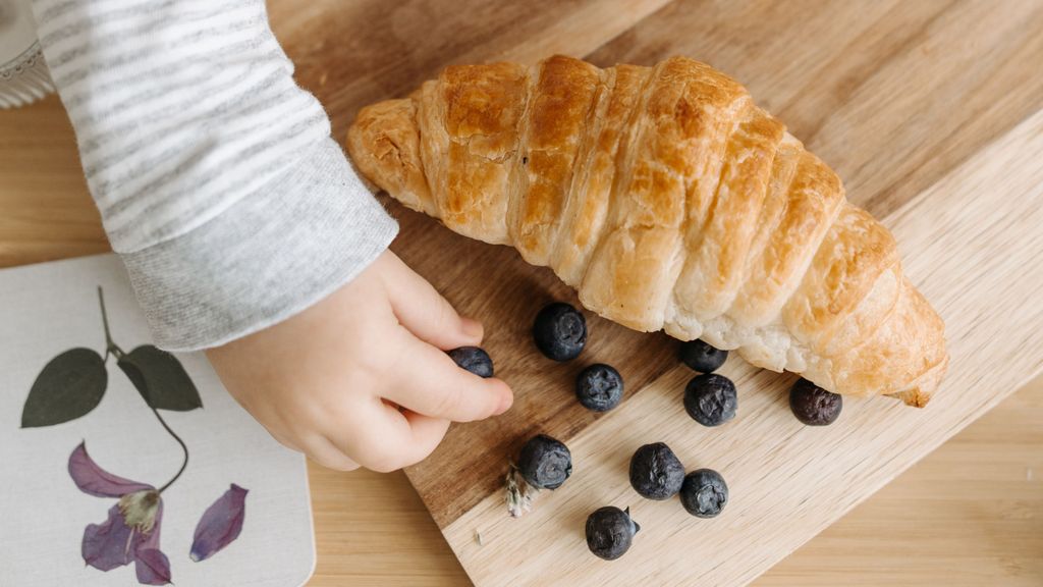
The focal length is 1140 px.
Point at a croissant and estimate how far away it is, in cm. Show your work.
Location: (664, 214)
Edge pixels: (373, 106), (944, 339)
Size in the image = sqrt((944 - 373)^2 + (339 - 106)^2) = 617 px
True size: about 16.0 cm
Distance = focal length * true size / size in the image = 1140 * 16.0 / 617 = 29.6 cm
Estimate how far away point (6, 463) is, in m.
0.34
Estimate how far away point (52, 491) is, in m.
0.34
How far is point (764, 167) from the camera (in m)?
0.28
